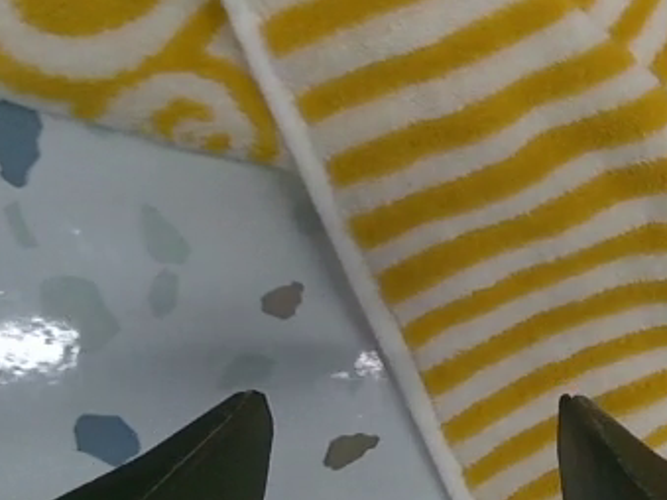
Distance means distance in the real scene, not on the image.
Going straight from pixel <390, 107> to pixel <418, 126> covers 0.8 cm.
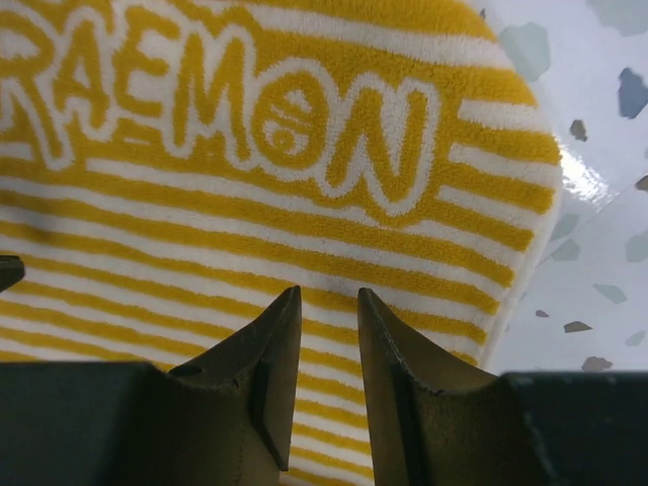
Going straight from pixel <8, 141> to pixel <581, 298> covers 25.4 cm.
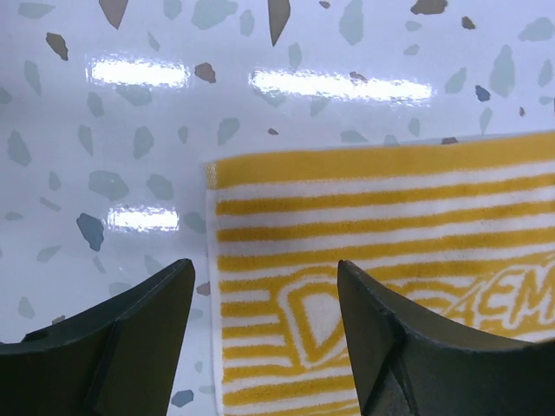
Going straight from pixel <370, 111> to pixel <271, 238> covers 9.0 cm.
